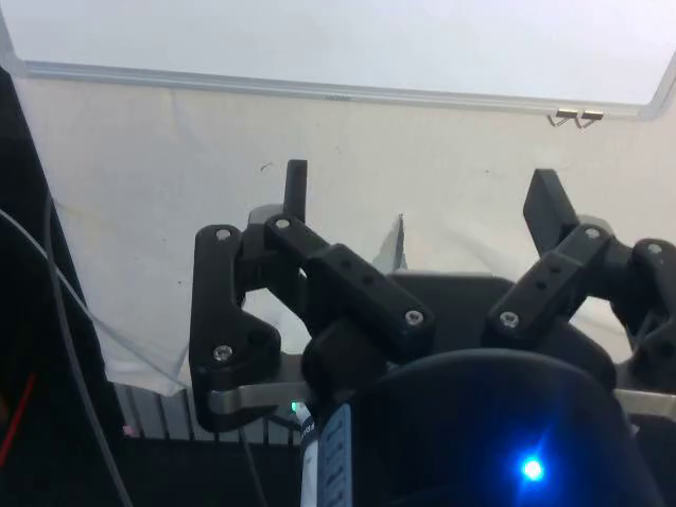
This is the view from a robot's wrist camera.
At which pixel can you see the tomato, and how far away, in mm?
Not in view.
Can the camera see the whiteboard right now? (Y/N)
Y.
